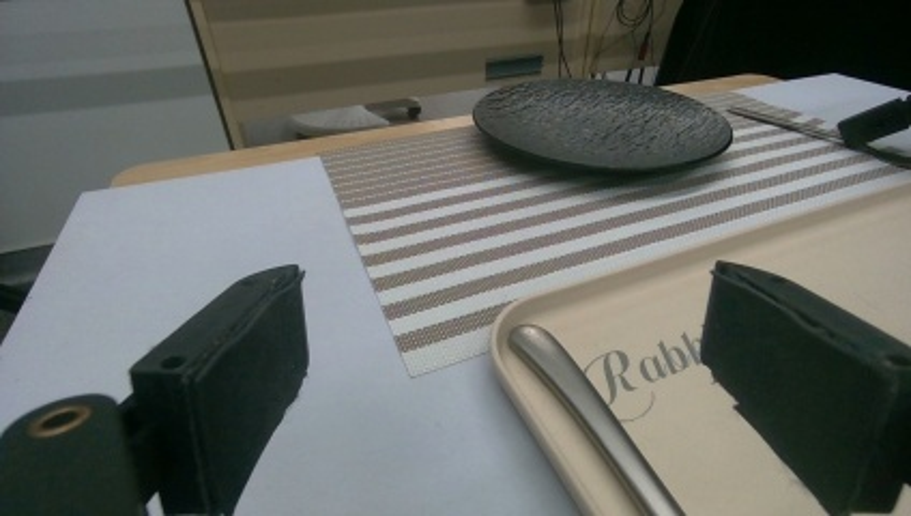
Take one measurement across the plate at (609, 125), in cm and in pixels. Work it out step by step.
True size ≈ 20.1 cm
Edge pixels: (473, 110), (731, 140)
Size in pixels = √((731 - 473)² + (140 - 110)²) = 260 px
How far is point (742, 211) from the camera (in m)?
0.30
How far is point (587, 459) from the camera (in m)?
0.16
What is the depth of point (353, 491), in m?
0.16
